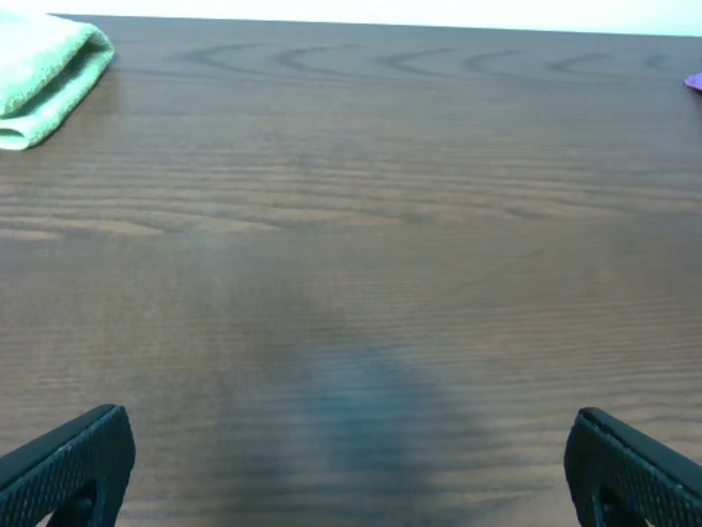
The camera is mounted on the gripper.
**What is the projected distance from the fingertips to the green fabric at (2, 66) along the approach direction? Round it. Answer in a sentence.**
Only counting the approach direction, the green fabric at (2, 66) is forward of the fingertip plane by 12 in.

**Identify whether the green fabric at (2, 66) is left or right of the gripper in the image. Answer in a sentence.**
In this image, the green fabric at (2, 66) sits on the gripper's left.

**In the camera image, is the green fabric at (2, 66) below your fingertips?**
No.

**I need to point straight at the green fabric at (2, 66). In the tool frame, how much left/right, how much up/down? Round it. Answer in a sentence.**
To center the green fabric at (2, 66) on the tool axis, the gripper moves 10 in left and 2 in up.

